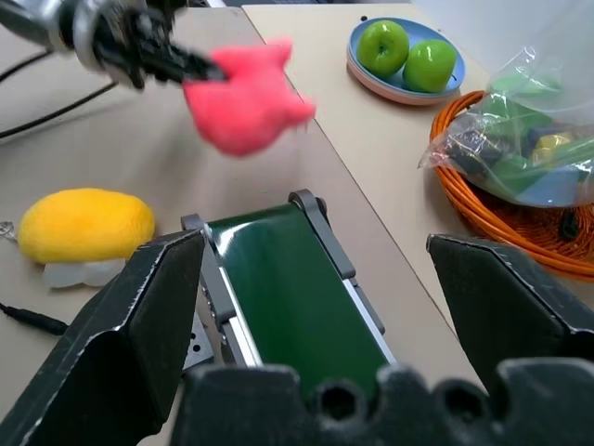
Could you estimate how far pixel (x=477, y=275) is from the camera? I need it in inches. 3.1 inches
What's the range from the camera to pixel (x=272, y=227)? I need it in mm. 312 millimeters
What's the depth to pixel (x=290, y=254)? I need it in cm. 29.9 centimeters
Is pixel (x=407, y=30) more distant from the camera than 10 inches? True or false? true
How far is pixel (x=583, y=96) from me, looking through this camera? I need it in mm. 316 millimeters
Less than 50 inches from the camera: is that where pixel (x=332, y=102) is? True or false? true
